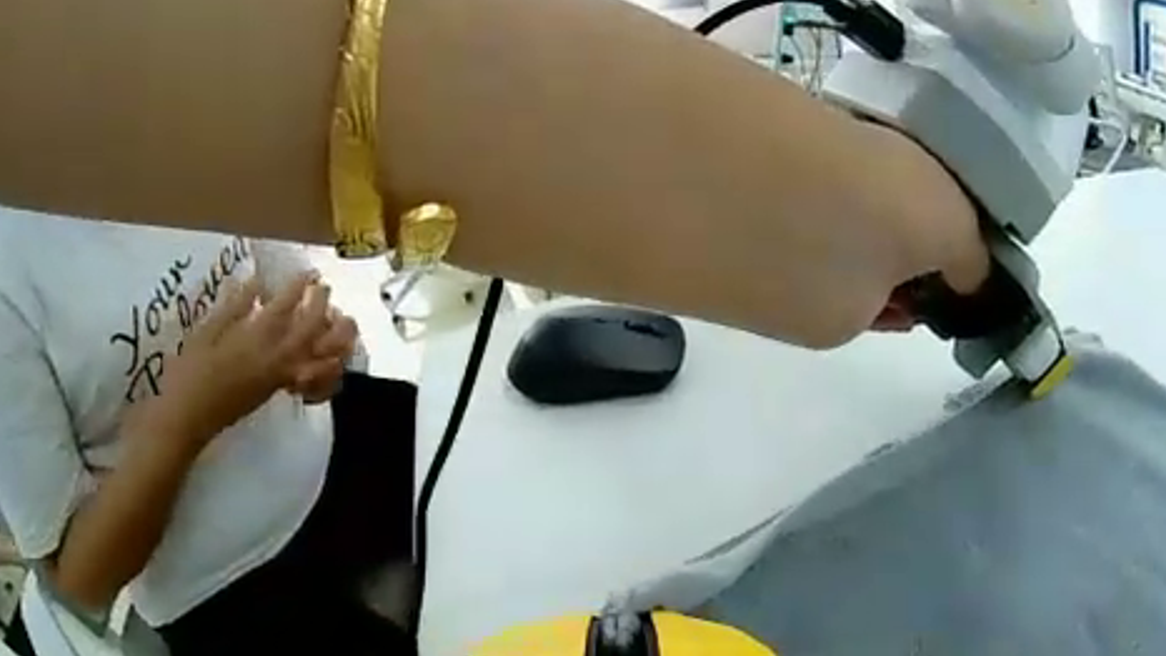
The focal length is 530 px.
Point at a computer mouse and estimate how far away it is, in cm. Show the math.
Pixel: (596, 351)
Edge pixels: (511, 354), (684, 354)
Apparent size = 684 − 511 = 173 px
Actual size ≈ 9.5 cm
Distance = focal length × actual size / apparent size = 530 × 9.5 / 173 = 29.1 cm
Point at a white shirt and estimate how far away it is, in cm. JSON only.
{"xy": [258, 507], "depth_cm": 40.7}
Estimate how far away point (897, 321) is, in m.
0.18
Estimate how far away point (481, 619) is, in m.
0.19
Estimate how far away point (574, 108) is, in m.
0.07
